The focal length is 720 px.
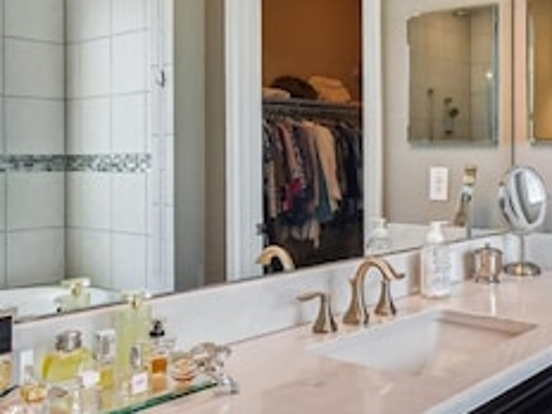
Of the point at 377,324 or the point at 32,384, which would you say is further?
the point at 377,324

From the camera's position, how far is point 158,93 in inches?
58.4

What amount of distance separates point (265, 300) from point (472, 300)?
2.02ft

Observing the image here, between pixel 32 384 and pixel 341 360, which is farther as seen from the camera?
pixel 341 360

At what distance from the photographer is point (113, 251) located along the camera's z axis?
4.69ft

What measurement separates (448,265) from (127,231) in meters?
0.92

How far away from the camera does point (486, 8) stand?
2.30 m

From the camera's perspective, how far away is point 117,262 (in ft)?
4.70

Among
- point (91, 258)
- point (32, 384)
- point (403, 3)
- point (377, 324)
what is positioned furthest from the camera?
point (403, 3)

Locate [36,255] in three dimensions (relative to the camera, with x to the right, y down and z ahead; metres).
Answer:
(-0.39, 0.08, 1.35)

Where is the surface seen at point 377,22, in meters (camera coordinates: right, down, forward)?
(0.29, -0.52, 2.00)

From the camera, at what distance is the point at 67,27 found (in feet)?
4.45

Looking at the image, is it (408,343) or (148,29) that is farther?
(408,343)

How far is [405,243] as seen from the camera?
206cm

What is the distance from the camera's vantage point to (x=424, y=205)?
2.15m

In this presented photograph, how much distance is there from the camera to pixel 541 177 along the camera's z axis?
90.0 inches

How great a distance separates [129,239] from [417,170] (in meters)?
0.98

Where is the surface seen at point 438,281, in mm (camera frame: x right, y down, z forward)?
(447, 202, 1951)

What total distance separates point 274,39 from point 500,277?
103 cm

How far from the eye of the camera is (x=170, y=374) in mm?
1276

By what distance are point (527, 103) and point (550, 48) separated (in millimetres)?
202

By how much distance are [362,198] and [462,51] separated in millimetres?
695

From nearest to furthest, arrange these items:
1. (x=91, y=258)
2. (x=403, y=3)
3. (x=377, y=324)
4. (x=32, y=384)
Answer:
(x=32, y=384) < (x=91, y=258) < (x=377, y=324) < (x=403, y=3)
